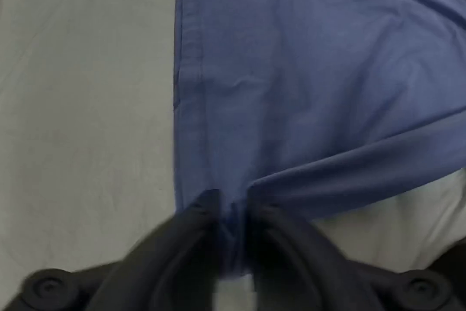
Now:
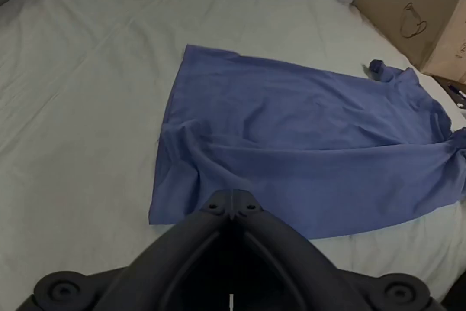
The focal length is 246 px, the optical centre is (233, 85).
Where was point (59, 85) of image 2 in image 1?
[48, 16]
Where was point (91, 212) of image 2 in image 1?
[103, 137]
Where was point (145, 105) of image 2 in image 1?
[153, 3]
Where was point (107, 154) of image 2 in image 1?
[115, 61]
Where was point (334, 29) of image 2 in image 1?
out of view
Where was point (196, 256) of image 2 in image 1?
on the gripper
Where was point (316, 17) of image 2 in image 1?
out of view
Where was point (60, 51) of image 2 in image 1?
out of view
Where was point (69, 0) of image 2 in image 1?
out of view
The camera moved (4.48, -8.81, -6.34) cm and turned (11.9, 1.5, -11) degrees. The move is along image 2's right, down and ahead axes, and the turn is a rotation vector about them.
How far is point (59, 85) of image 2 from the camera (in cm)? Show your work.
Match in image 1: (48, 16)
Lens distortion: too large to triangulate
Depth: about 35.3 cm
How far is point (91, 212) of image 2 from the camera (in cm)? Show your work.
Match in image 1: (103, 137)
Lens distortion: too large to triangulate
Depth: about 22.1 cm
